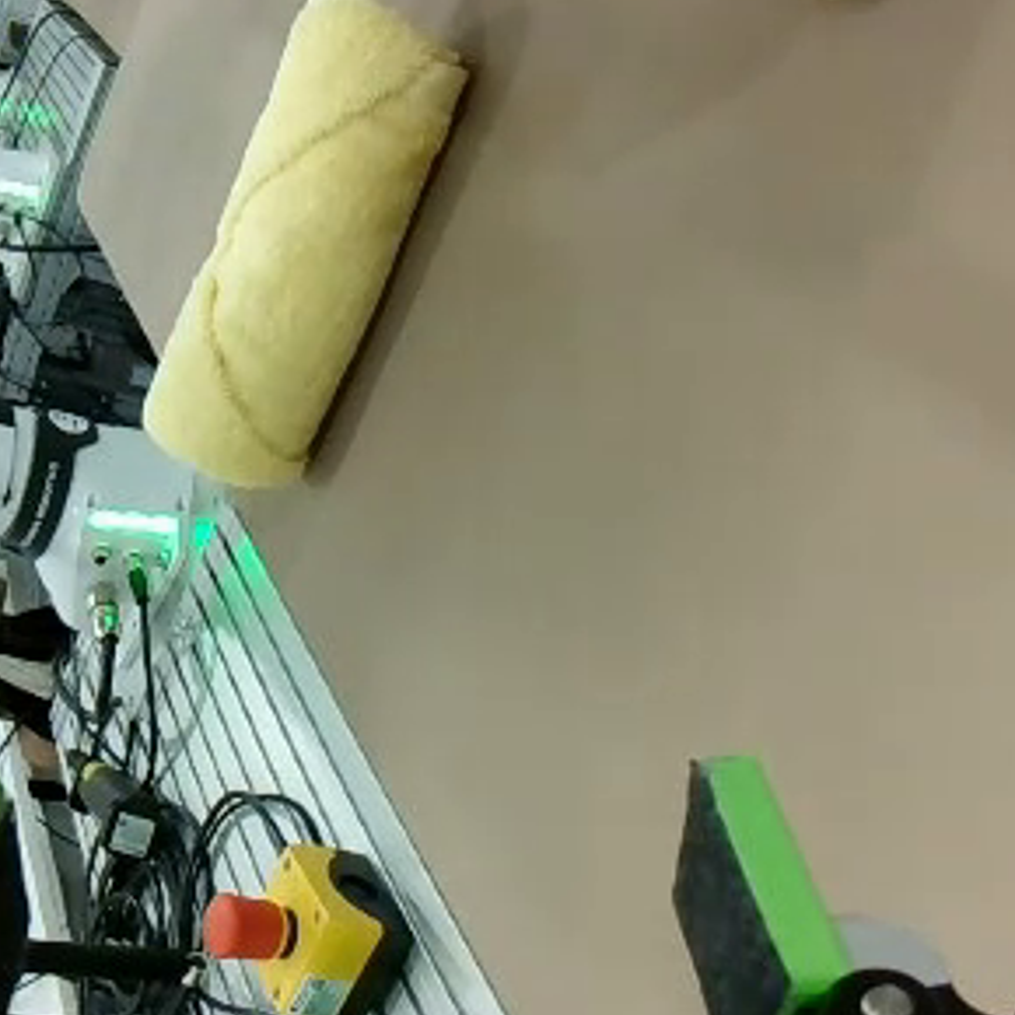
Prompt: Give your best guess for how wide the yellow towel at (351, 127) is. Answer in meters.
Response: I'd put it at 0.076 meters.

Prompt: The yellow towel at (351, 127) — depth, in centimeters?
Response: 50.3 centimeters.

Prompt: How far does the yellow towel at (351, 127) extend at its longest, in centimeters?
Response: It's about 21.6 centimeters long.

